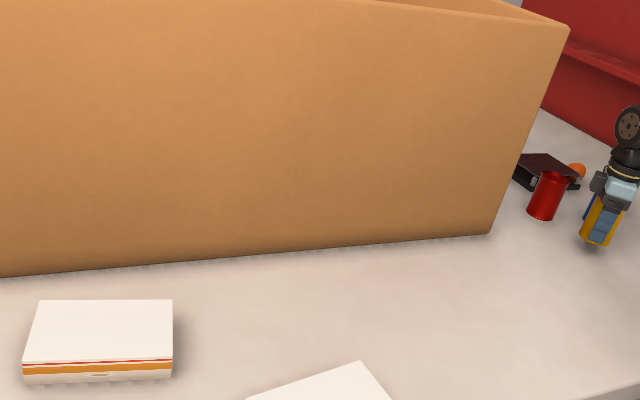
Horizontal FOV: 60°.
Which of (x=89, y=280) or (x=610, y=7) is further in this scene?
(x=610, y=7)

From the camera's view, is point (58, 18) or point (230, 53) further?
point (230, 53)

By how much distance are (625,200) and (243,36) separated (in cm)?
78.5

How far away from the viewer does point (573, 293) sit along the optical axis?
0.990m

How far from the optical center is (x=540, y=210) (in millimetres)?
1215

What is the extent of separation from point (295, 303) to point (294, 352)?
3.94 inches

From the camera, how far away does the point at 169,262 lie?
2.781 feet

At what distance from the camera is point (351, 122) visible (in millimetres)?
843

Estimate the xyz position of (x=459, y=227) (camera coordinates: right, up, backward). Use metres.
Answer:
(0.272, -0.054, -1.071)

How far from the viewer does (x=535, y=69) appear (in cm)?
93.4

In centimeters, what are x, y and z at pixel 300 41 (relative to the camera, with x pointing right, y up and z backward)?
(-2.6, 21.4, -74.2)

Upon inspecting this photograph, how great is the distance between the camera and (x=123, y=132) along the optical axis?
712mm

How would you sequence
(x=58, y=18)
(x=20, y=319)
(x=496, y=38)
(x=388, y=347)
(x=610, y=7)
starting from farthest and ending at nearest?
1. (x=610, y=7)
2. (x=496, y=38)
3. (x=388, y=347)
4. (x=20, y=319)
5. (x=58, y=18)

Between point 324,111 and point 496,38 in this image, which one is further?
point 496,38

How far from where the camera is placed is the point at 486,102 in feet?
3.051

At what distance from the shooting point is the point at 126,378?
2.115 feet

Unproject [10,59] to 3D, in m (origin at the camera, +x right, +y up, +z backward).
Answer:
(-0.347, 0.158, -0.618)

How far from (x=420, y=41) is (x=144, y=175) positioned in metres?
0.443

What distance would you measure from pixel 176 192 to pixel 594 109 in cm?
156.8

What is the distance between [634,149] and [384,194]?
0.482m

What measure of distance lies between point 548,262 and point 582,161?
674 mm

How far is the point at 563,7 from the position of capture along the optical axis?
6.349 feet

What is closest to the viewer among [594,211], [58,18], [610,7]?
[58,18]
